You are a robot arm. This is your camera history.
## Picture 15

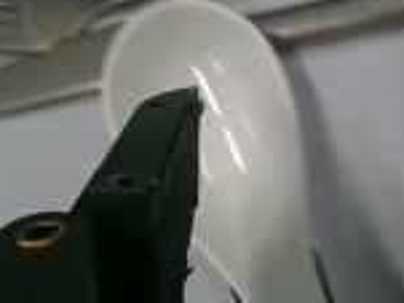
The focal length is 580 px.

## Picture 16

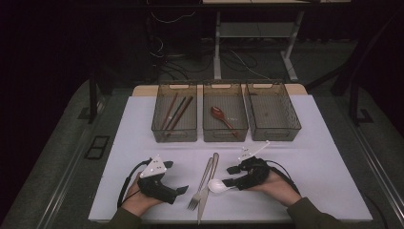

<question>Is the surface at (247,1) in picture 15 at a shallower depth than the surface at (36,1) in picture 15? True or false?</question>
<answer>true</answer>
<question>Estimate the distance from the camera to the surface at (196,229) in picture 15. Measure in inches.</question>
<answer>approximately 4.9 inches</answer>
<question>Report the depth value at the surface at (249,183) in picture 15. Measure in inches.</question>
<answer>approximately 4.8 inches</answer>
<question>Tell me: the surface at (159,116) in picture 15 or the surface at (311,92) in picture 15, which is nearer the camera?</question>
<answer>the surface at (159,116) in picture 15</answer>
